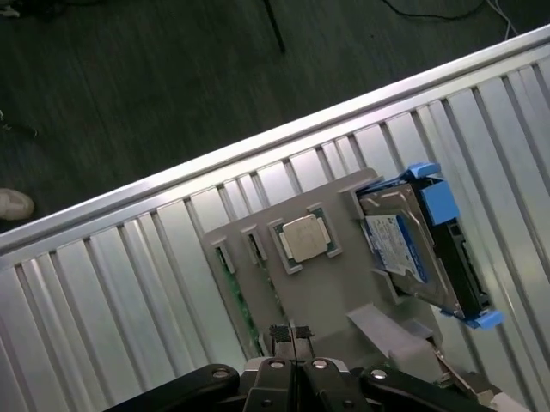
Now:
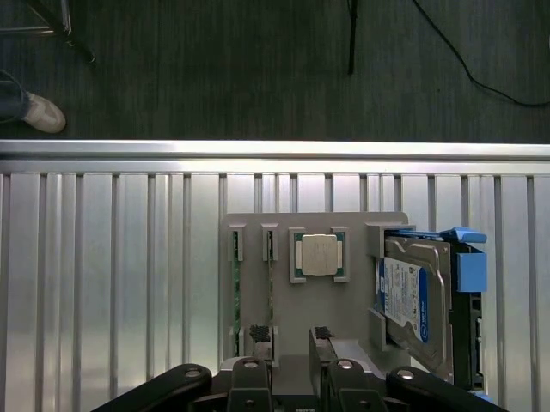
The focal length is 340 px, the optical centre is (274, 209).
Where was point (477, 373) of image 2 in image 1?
[481, 293]
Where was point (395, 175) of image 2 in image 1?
[348, 135]
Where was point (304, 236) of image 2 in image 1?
[284, 226]
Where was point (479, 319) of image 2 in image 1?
[464, 243]
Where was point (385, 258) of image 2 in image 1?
[366, 217]
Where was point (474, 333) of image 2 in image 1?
[464, 257]
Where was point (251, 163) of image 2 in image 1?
[210, 177]
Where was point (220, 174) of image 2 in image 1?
[184, 199]
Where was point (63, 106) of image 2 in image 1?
[25, 189]
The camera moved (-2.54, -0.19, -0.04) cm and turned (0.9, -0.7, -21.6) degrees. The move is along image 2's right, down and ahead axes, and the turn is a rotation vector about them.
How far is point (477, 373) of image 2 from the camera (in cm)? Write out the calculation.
In image 1: (481, 293)
Lens distortion: small
With the camera's turn undone = (481, 293) rotated by (-0.9, 0.7, 21.6) degrees = (441, 371)
Parallax in x = 441 - 477 = -36 px
Pixels from centre = 441 - 274 = 167 px
Depth = (focal length · move right - pixels from centre · move ahead) / parallax = (340 · (-2.54) - 167 · (-0.04)) / (-36) = (-863.6 - (-6.68)) / (-36) = -856.92 / (-36) = 23.8 cm
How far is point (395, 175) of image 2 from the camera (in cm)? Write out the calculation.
In image 1: (348, 135)
Lens distortion: small
With the camera's turn undone = (348, 135) rotated by (-0.9, 0.7, 21.6) degrees = (373, 173)
Parallax in x = 373 - 395 = -22 px
Pixels from centre = 373 - 274 = 99 px
Depth = (focal length · move right - pixels from centre · move ahead) / parallax = (340 · (-2.54) - 99 · (-0.04)) / (-22) = (-863.6 - (-3.96)) / (-22) = -859.64 / (-22) = 39.1 cm
